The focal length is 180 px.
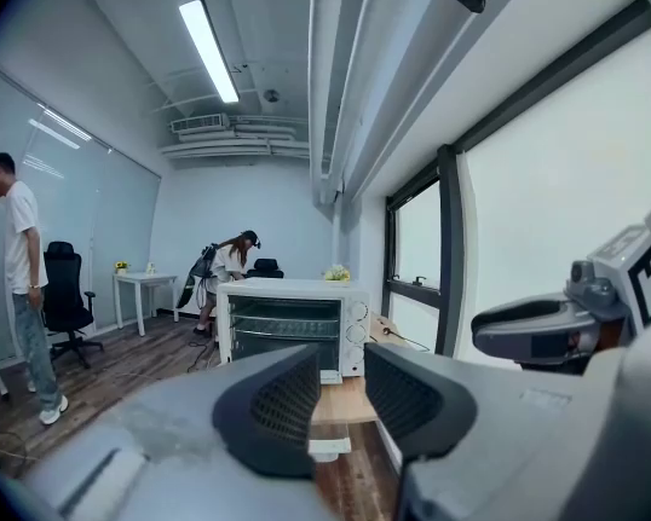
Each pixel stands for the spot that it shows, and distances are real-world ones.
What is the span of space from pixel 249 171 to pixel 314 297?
2886 millimetres

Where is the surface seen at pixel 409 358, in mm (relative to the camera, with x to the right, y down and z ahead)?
(37, 45, 72)

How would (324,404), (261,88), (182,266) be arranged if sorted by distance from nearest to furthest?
(324,404) → (261,88) → (182,266)

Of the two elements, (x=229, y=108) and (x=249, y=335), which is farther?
(x=229, y=108)

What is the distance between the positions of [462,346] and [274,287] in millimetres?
957

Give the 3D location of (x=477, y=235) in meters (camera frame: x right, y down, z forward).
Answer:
(0.738, -0.117, 0.717)

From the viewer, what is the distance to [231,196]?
2591 millimetres

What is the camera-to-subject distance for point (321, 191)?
89.55 inches

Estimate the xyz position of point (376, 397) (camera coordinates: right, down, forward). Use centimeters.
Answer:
(2.7, 7.7, 8.6)

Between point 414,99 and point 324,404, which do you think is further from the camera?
point 414,99

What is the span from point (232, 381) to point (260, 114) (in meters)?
3.15

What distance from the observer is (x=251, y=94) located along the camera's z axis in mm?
1815

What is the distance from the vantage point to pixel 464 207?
766 millimetres

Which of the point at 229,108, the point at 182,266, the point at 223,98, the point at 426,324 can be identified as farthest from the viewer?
the point at 182,266

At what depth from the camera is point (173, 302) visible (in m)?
2.48

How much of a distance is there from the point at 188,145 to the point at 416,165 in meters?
3.12

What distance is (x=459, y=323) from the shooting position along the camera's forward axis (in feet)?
2.54

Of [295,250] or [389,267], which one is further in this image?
[295,250]

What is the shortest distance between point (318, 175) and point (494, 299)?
1.82 meters

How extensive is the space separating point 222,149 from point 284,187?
3.793 feet

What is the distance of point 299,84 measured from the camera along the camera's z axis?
162.6 centimetres

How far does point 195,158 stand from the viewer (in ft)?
8.32

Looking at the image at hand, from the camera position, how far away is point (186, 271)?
2.50 m
